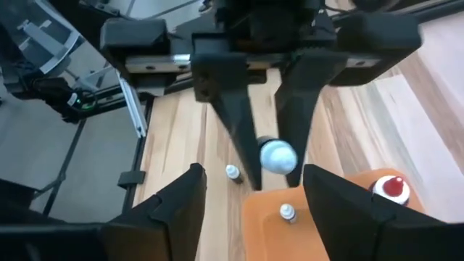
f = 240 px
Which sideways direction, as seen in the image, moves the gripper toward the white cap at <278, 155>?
right
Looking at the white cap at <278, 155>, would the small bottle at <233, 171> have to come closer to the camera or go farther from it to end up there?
closer
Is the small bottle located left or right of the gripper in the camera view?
left
